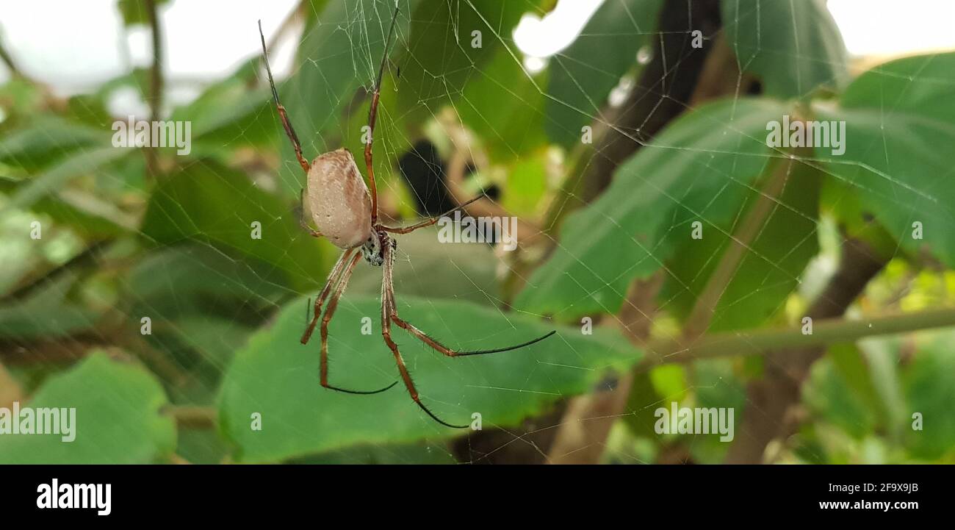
Camera distance of the green leaf at [372, 364]? 0.200 m
From the camera's point of view, is the surface at [599, 226] or the surface at [921, 410] farther away? The surface at [921, 410]
Tell me how far into the scene the spider sits, measured from the camera. 0.179 m
Seen from the camera, which is farther off, the surface at [319, 381] or the surface at [692, 177]? The surface at [319, 381]
Q: distance between the green leaf at [372, 364] and the spider at [362, 233]? 0.037 m
If you stretched a string from the surface at [692, 177] straight to the surface at [319, 381], how long would it be? 0.096 m
